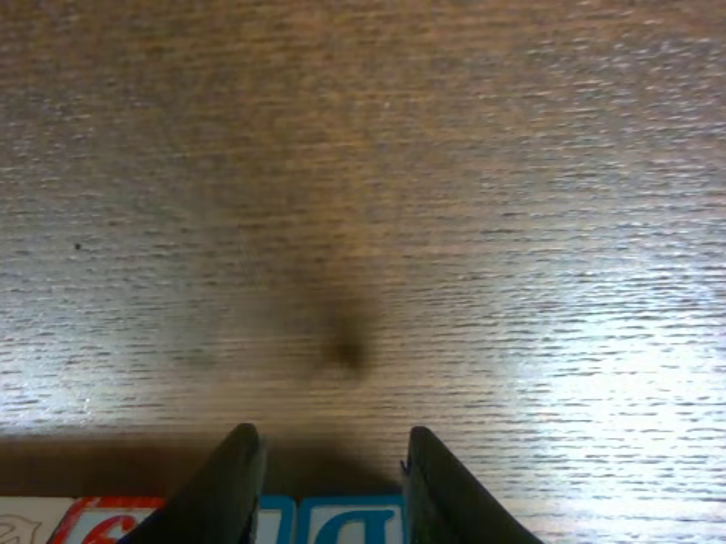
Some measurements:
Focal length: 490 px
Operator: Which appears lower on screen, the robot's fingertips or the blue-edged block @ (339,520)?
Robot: In the photo, the blue-edged block @ (339,520) appears lower than the robot's fingertips.
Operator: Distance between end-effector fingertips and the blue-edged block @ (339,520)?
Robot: My estimate: 3.4 cm.
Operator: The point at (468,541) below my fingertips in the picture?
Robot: Yes.
